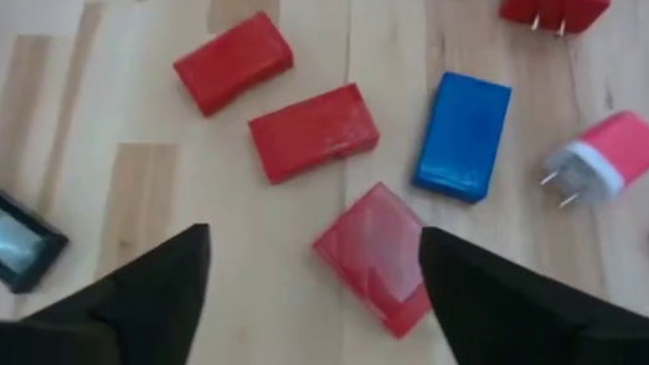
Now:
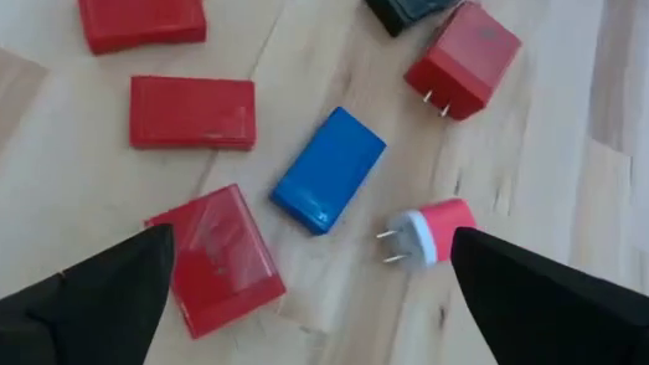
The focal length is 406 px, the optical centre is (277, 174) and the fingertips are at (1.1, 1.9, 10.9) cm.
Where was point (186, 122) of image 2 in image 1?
[310, 143]
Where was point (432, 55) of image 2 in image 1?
out of view
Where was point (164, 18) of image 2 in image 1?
[254, 60]
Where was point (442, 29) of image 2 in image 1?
out of view
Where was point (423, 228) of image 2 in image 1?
[593, 156]
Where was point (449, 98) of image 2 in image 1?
[562, 14]
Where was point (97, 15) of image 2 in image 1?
[199, 83]
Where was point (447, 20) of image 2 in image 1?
out of view
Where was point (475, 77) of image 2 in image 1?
out of view
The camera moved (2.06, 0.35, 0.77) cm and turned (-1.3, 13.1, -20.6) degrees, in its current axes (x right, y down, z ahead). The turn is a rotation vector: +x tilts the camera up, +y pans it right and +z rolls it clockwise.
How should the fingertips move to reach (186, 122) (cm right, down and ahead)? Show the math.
In image 1: (310, 143)
Lens distortion: small
Corrected for the turn = (310, 143) rotated by (1.3, -13.1, 20.6) degrees = (229, 131)
Parallax in x = 229 - 186 = 43 px
Pixels from centre = 229 - 277 = -48 px
Depth = (focal length * move right - pixels from centre * move ahead) / parallax = (406 * 2.06 - (-48) * 0.77) / 43 = (836.36 - (-36.96)) / 43 = 873.32 / 43 = 20.3 cm
Right of the camera = (x - centre x) * depth / focal length = (186 - 277) * 20.3 / 406 = -4.5 cm
Down from the camera = (y - centre y) * depth / focal length = (122 - 174) * 20.3 / 406 = -2.6 cm
From the fingertips = (right, down, depth) - fingertips = (-4.5, -2.6, 20.3) - (1.1, 1.9, 10.9) = (-5.6, -4.5, 9.4) cm
Would closing now pinch that exact spot? no
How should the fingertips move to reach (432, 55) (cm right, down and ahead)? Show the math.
In image 1: out of view, so can't triangulate
Estimated depth ~ 23.0 cm
Right of the camera = (x - centre x) * depth / focal length = (432 - 277) * 23.0 / 406 = 8.8 cm
Down from the camera = (y - centre y) * depth / focal length = (55 - 174) * 23.0 / 406 = -6.7 cm
From the fingertips = (right, down, depth) - fingertips = (8.8, -6.7, 23.0) - (1.1, 1.9, 10.9) = (7.7, -8.6, 12.1) cm
Would closing now pinch that exact spot? no
